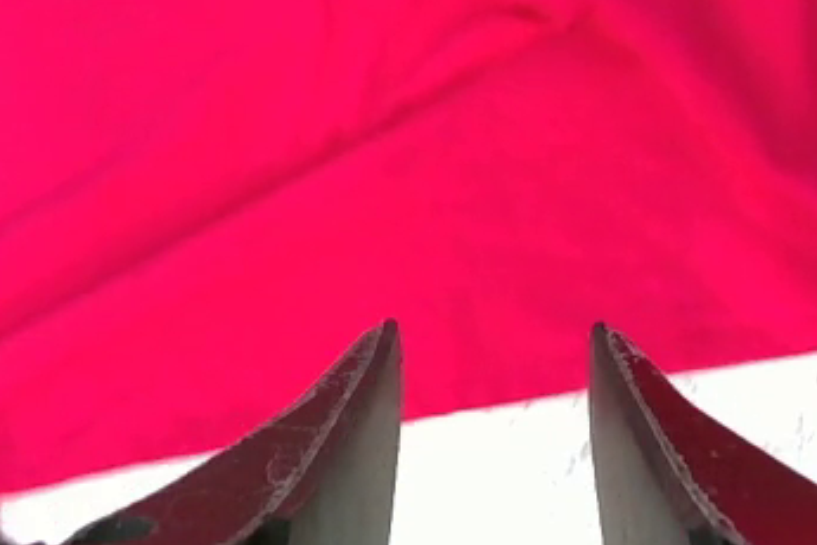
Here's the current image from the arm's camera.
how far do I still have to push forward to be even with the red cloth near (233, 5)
About 197 mm along the axis.
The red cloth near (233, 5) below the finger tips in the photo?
No.
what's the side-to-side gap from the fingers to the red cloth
Looks like 95 mm left.
